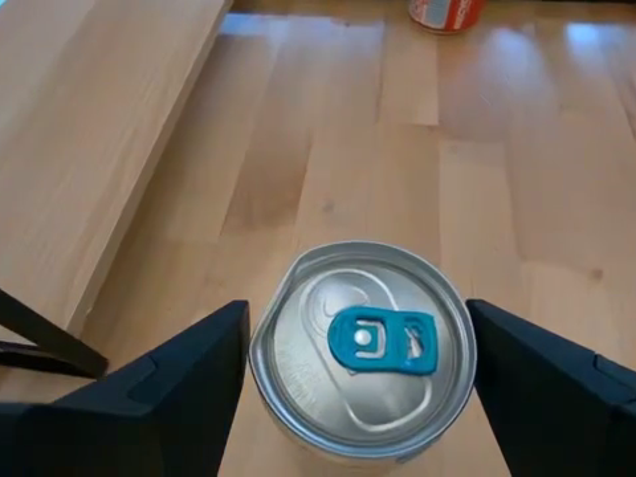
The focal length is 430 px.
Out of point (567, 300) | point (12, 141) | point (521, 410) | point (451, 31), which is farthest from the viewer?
point (451, 31)

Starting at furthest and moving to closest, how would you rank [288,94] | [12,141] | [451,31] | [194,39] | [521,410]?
[451,31]
[288,94]
[194,39]
[12,141]
[521,410]

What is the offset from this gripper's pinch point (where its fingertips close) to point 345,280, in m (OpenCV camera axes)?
(-0.002, -0.010, -0.007)

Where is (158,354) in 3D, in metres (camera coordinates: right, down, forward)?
(-0.028, 0.020, 0.074)

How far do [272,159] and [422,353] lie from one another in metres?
0.234

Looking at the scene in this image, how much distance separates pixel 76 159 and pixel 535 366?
0.263 m

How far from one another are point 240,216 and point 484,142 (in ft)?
0.584

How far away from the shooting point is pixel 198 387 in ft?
0.230

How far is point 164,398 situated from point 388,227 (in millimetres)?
223

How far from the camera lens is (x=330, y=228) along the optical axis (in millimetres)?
271

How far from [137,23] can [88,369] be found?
0.260 meters

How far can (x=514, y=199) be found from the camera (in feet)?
0.908

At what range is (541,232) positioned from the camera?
10.32 inches

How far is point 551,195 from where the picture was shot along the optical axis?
10.92 inches

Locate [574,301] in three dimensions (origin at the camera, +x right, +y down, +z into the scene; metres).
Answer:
(0.142, 0.035, 0.237)

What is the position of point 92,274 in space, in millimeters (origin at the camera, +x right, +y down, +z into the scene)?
(-112, 18, 209)

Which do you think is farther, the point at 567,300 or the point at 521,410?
the point at 567,300

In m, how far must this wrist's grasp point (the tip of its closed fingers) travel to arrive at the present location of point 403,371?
0.022

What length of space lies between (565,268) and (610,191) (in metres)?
0.071

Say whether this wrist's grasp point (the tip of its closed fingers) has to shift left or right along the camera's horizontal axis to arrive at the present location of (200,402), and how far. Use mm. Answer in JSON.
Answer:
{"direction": "left", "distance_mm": 28}

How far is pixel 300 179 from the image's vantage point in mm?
295

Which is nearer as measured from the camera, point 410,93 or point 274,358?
point 274,358

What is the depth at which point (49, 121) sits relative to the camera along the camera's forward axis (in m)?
0.271

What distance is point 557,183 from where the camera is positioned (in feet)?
0.924

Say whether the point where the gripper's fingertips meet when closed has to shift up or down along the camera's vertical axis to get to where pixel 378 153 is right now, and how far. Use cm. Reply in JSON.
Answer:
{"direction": "up", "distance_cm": 8.0}

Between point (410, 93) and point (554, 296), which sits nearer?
point (554, 296)

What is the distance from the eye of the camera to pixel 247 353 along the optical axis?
97 millimetres
